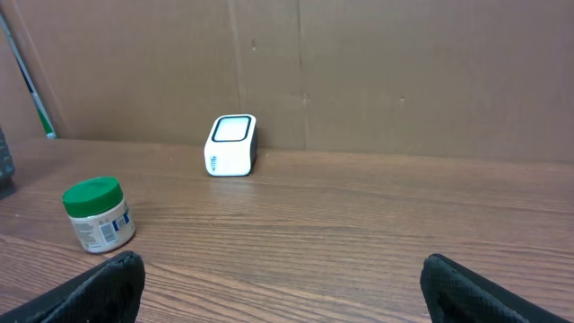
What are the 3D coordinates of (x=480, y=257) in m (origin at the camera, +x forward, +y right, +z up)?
(0.340, 0.231, -0.114)

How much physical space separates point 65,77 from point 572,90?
3.738ft

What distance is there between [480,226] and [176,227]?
16.86 inches

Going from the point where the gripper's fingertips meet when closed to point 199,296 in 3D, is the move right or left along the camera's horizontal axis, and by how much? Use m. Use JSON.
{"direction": "left", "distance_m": 0.093}

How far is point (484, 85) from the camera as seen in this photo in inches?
20.16

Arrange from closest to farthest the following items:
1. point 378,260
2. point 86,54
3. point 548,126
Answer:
1. point 378,260
2. point 548,126
3. point 86,54

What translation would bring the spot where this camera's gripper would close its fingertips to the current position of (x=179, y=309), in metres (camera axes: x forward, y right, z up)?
(0.209, -0.110, -0.122)

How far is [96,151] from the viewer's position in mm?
761

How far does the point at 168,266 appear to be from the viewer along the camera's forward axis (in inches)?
14.25

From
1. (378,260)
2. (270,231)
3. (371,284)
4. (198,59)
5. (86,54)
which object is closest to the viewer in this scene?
(371,284)

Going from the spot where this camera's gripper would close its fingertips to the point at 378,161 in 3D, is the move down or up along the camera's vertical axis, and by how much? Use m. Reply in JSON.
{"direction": "up", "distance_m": 0.032}

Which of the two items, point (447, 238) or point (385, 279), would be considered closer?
point (385, 279)

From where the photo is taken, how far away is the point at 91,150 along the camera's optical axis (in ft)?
2.529

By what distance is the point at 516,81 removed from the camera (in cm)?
49.6

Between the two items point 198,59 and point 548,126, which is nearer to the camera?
point 548,126

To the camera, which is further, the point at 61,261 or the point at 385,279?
the point at 61,261

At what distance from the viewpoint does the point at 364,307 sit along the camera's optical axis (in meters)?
0.291

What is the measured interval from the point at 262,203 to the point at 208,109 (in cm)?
33.1

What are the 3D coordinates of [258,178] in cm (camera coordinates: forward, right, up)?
(55.8, -4.9, -3.6)

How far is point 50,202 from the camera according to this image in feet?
1.740

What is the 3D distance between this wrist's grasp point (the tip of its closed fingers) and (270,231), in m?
0.323

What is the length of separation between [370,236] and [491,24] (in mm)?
404

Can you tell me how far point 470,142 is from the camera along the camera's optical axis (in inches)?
22.02

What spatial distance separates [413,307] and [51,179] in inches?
28.40

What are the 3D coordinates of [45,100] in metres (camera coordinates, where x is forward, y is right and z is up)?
(0.865, -0.718, 0.181)

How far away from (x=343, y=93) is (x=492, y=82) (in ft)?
0.858

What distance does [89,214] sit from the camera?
1.200 ft
